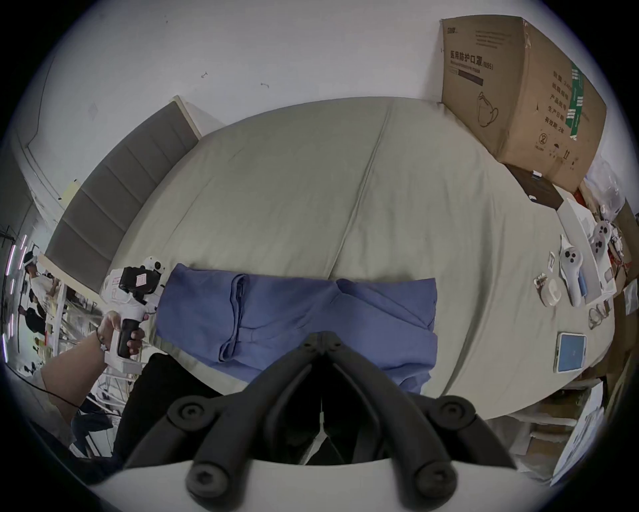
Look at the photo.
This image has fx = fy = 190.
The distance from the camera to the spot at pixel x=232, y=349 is 235 mm.
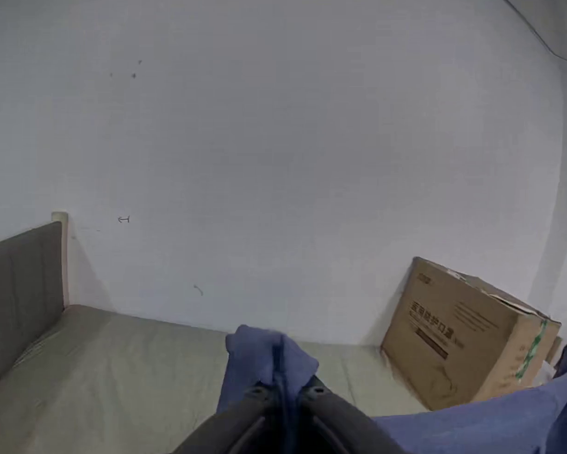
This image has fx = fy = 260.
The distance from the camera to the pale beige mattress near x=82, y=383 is 506 mm.
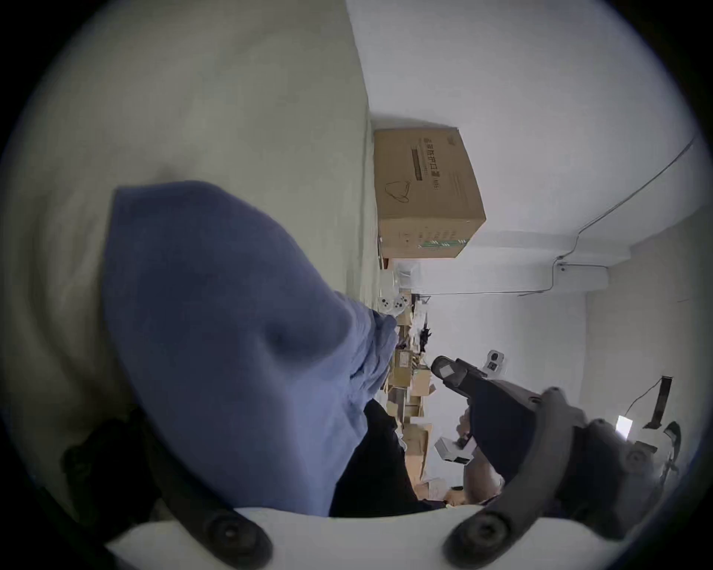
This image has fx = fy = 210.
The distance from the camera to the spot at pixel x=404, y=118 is 880 mm.
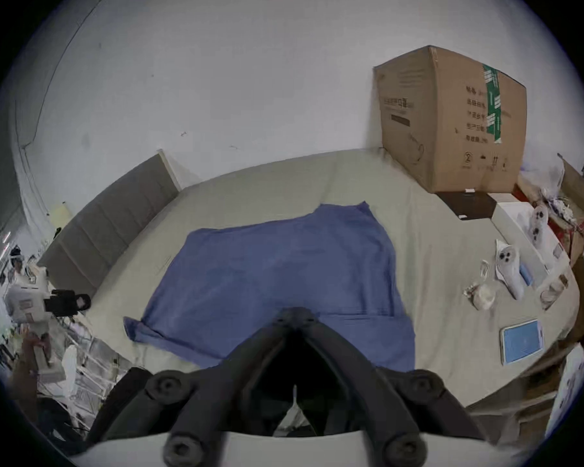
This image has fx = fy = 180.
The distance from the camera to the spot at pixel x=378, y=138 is 939 mm.
